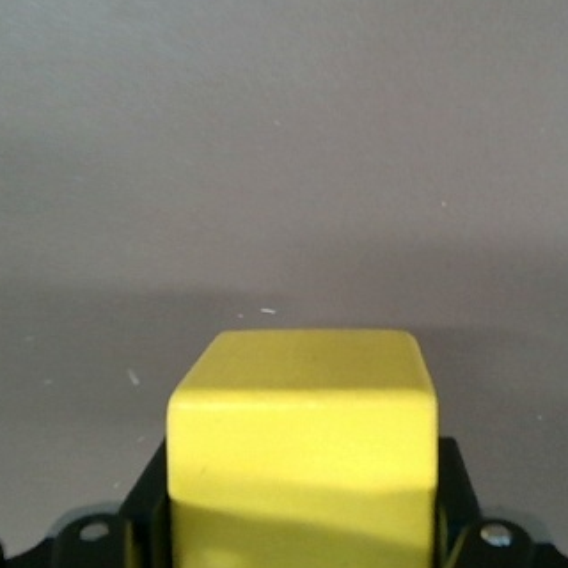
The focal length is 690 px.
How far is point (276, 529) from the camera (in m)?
0.132
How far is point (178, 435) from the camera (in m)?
0.130
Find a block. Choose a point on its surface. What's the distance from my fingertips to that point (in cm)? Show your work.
Where the fingertips would meet: at (316, 474), depth: about 16.4 cm
Block: at (304, 481), depth: about 13.2 cm
Forward = object depth - fingertip depth = 13.2 - 16.4 = -3.2 cm
Right of the fingertips: about 0.0 cm
Down from the fingertips: about -1.0 cm
Distance = sqrt(forward^2 + right^2 + down^2) = sqrt((-3.2)^2 + 0.0^2 + (-1.0)^2) = 3.4 cm
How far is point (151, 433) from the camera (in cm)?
24.4
